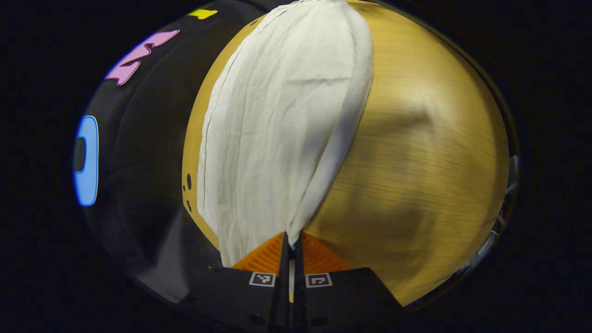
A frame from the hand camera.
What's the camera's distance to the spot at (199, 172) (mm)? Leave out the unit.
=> 304
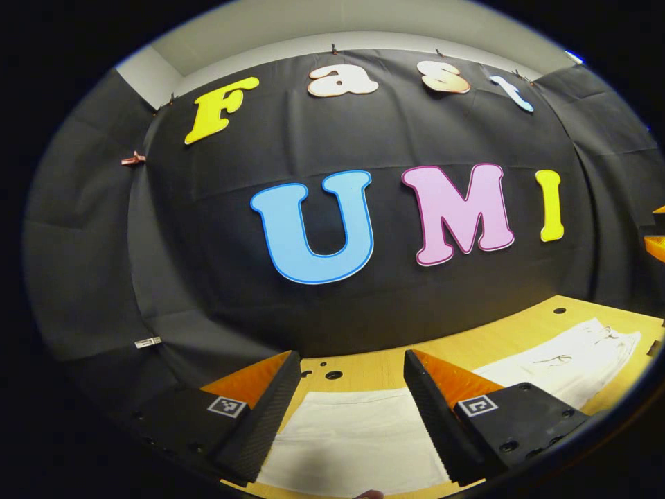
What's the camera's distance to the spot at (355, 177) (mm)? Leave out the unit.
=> 541
